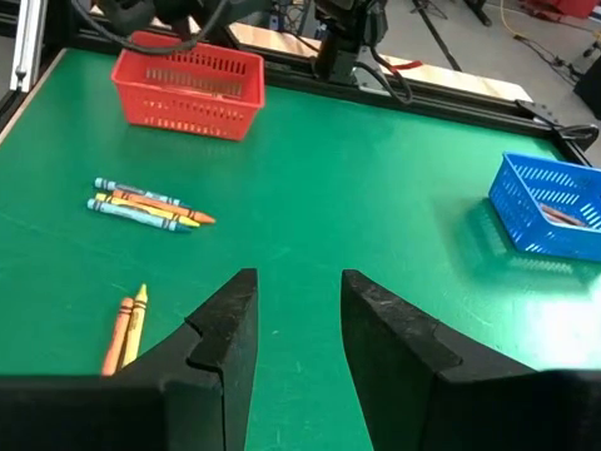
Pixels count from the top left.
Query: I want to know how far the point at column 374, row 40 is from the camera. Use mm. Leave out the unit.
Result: 529
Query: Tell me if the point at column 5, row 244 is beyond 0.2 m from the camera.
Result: yes
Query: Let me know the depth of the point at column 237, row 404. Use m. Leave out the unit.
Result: 0.067
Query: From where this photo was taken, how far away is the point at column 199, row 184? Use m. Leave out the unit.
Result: 0.393
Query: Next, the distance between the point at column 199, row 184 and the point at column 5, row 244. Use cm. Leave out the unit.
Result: 17.1
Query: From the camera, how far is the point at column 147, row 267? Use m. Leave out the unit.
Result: 0.316
